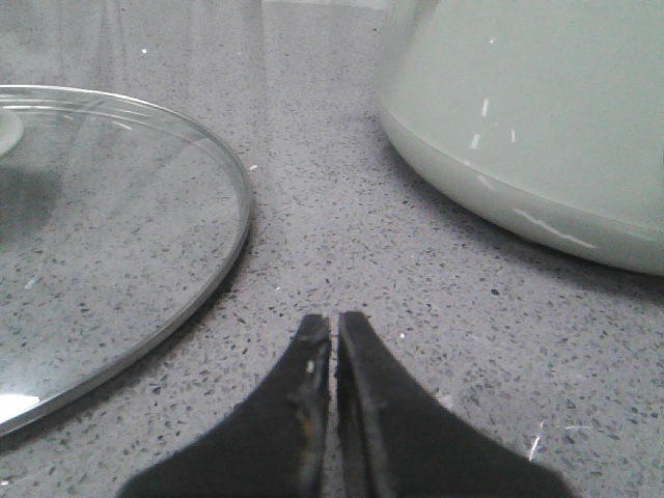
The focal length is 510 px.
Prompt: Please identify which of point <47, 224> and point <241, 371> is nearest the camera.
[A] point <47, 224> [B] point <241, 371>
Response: B

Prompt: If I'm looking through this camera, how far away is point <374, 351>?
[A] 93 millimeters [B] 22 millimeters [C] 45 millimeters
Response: A

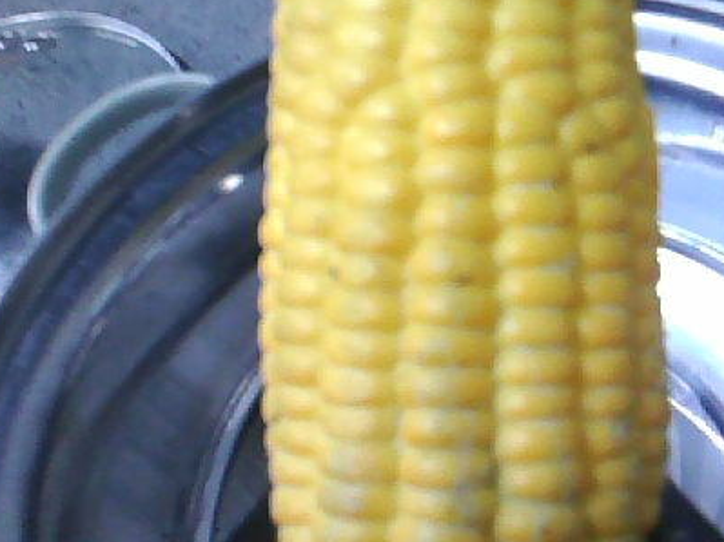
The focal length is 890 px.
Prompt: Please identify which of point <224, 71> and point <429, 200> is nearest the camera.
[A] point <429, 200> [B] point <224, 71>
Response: A

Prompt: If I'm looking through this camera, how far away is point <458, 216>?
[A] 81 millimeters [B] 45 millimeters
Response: A

